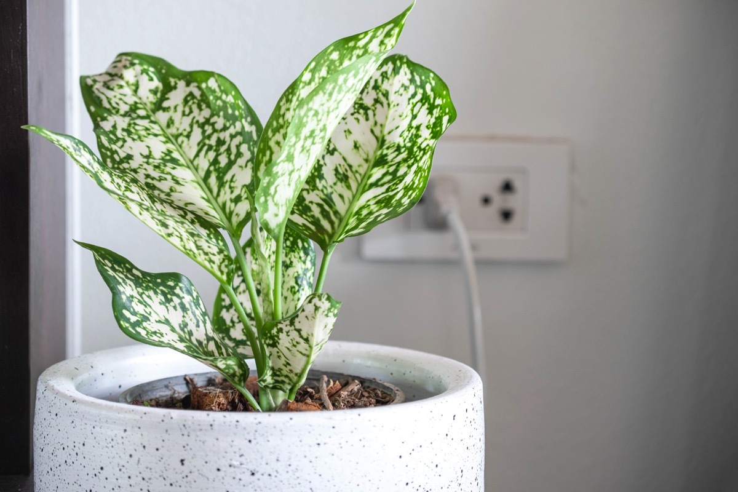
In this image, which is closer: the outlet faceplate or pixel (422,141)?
Pixel (422,141)

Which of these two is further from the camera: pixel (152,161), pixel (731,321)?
Pixel (731,321)

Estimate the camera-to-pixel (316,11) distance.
60.6cm

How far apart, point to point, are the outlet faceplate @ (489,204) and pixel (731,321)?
16.8cm

